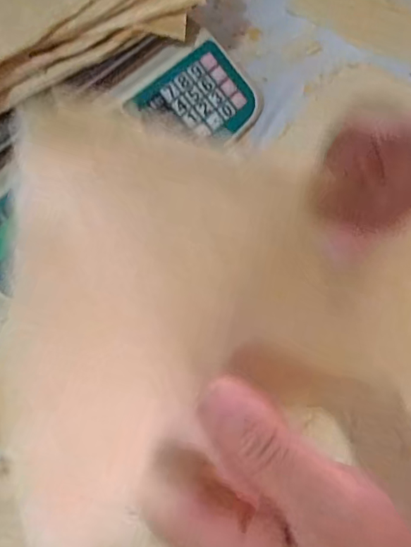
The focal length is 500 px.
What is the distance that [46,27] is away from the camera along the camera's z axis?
0.42m

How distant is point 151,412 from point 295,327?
90 mm

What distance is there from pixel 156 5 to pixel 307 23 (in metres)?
0.24

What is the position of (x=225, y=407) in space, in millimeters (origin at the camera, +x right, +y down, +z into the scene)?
(9, 42, 184)

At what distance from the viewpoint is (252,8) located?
0.60m

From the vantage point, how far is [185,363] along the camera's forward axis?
7.91 inches

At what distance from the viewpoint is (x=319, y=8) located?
0.58 meters

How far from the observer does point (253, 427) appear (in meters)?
0.18

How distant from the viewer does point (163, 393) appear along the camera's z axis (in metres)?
0.19

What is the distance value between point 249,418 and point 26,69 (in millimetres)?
369

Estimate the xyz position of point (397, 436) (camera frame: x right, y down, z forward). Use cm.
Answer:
(14.3, 11.2, 38.5)

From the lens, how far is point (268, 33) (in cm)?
58.0

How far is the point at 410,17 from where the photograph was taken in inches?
22.15

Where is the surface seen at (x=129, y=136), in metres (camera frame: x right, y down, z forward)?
(-0.025, -0.048, 0.169)

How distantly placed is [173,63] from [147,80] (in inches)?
1.28

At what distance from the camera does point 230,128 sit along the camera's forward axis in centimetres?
50.8
